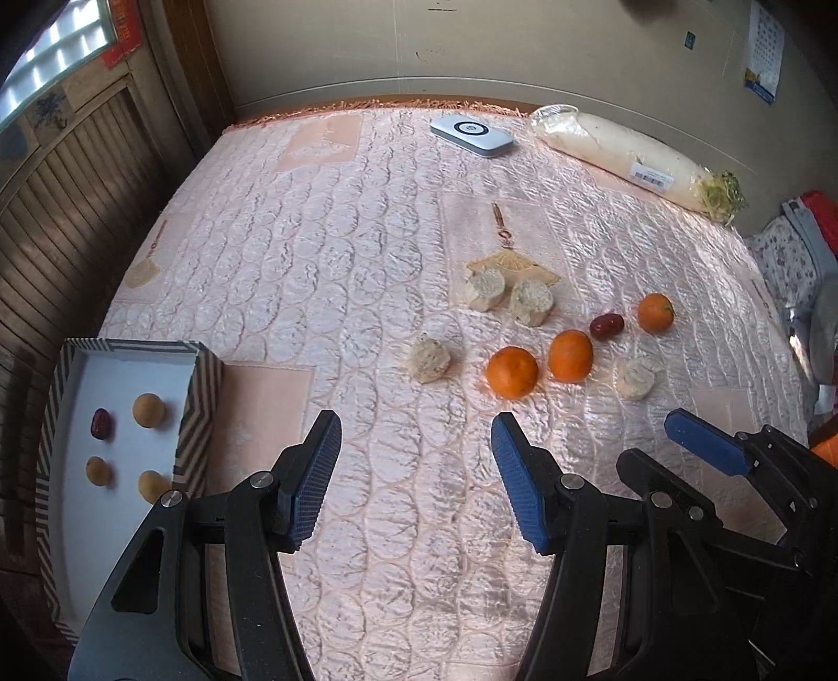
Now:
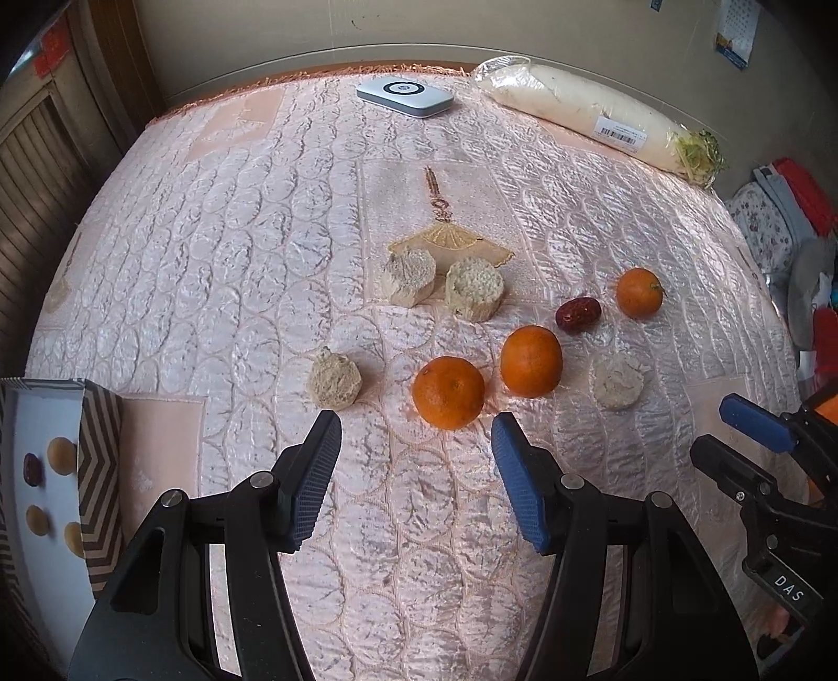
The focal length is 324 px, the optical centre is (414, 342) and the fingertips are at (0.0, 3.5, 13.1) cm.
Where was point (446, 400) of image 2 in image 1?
[512, 375]
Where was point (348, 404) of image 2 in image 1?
[438, 376]
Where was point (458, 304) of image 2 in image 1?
[519, 311]
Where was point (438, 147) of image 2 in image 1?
[501, 185]
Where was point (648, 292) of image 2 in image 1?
[662, 312]
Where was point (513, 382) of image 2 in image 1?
[556, 372]
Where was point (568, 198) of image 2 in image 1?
[604, 234]
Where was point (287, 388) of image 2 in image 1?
[387, 363]
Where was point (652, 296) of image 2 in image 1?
[664, 316]
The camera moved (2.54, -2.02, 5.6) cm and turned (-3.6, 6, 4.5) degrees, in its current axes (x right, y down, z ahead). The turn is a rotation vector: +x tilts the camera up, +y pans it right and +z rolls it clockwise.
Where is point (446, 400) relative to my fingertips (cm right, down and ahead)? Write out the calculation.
Same point in image 1: (512, 375)
Lens distortion: small
With the camera's turn undone = (512, 375) rotated by (3.6, -6, -4.5) degrees = (477, 348)
Shift in y = 348 - 400 = -52 px
Pixels from centre = 348 - 342 = 6 px
Depth = (focal length * move down - pixels from centre * move ahead) / shift = (324 * (-2.02) - 6 * 5.6) / (-52) = (-654.48 - 33.6) / (-52) = -688.08 / (-52) = 13.2 cm
Right of the camera = (x - centre x) * depth / focal length = (446 - 414) * 13.2 / 324 = 1.3 cm
Down from the camera = (y - centre y) * depth / focal length = (400 - 342) * 13.2 / 324 = 2.4 cm
From the fingertips = (right, down, depth) - fingertips = (1.3, 2.4, 13.2) - (0.0, 3.5, 13.1) = (1.3, -1.1, 0.1) cm
Between the fingers? maybe
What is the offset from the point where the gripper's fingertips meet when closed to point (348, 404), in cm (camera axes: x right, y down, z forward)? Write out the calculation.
Same point in image 1: (438, 376)
Lens distortion: small
With the camera's turn undone = (438, 376) rotated by (3.6, -6, -4.5) degrees = (406, 355)
Shift in x = 406 - 348 = 58 px
Pixels from centre = 406 - 414 = -8 px
Depth = (focal length * move right - pixels from centre * move ahead) / shift = (324 * 2.54 - (-8) * 5.6) / 58 = (822.96 - (-44.8)) / 58 = 867.76 / 58 = 15.0 cm
Right of the camera = (x - centre x) * depth / focal length = (348 - 414) * 15.0 / 324 = -3.1 cm
Down from the camera = (y - centre y) * depth / focal length = (404 - 342) * 15.0 / 324 = 2.9 cm
From the fingertips = (right, down, depth) - fingertips = (-3.1, 2.9, 15.0) - (0.0, 3.5, 13.1) = (-3.1, -0.6, 1.9) cm
Between the fingers? no
